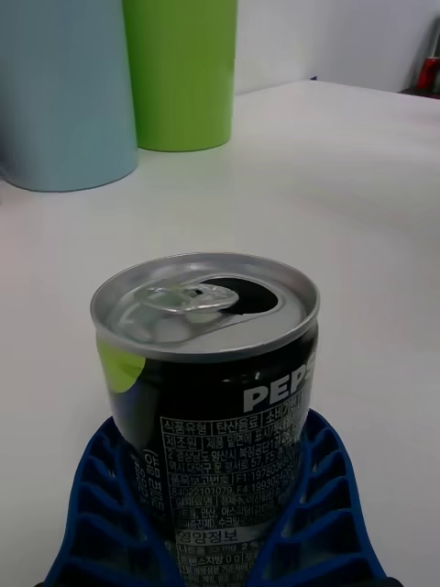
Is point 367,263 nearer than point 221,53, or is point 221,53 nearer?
point 367,263

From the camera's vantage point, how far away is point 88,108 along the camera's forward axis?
0.33 metres

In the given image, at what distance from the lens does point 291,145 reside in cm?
48.8

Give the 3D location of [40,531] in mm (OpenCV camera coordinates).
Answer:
(-68, 90, 136)

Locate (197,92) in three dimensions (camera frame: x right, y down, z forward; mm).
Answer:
(-25, -239, 421)

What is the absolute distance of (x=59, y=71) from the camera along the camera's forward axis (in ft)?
1.00

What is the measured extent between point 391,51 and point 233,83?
3.171ft

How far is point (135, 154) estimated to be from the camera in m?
0.41

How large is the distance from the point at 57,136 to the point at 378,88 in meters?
1.19

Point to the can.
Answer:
(206, 368)

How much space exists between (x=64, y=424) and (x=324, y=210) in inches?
11.03

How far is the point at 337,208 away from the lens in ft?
1.12

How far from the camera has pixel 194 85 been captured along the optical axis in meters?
0.42

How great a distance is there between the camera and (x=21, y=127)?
0.33 meters

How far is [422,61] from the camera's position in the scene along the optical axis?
4.335 feet

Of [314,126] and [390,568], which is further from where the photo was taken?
[314,126]

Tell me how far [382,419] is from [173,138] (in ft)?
1.31

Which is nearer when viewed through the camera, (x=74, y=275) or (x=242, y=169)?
(x=74, y=275)
